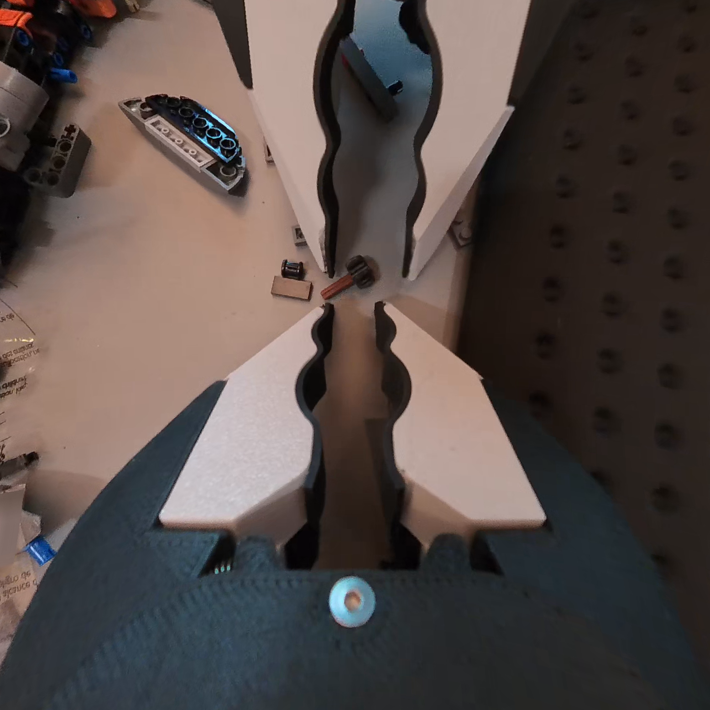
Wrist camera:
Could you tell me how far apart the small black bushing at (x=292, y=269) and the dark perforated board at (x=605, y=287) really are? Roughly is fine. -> around 12 cm
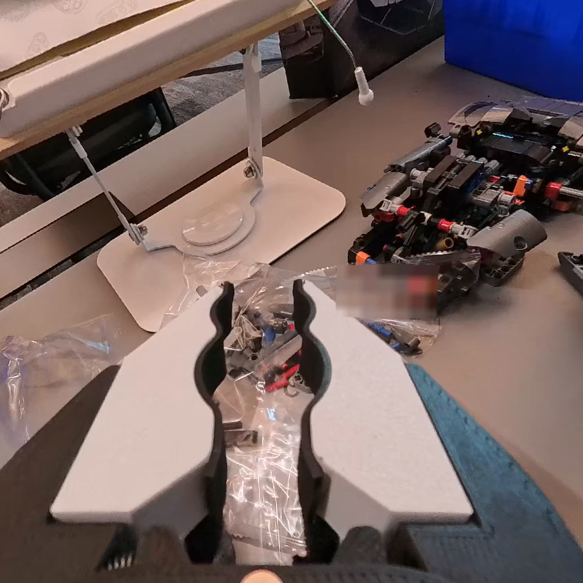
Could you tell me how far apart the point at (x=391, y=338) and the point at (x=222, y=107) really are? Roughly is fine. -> around 49 cm
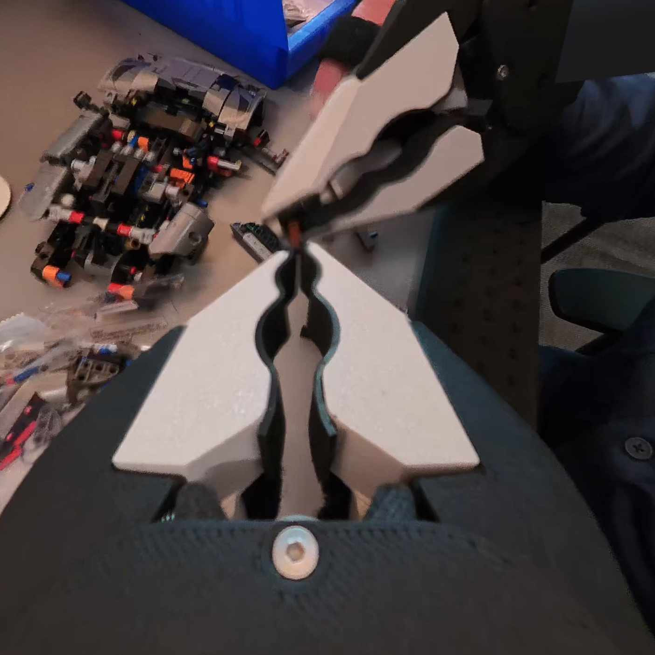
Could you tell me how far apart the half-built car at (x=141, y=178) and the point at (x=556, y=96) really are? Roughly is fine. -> around 24 cm
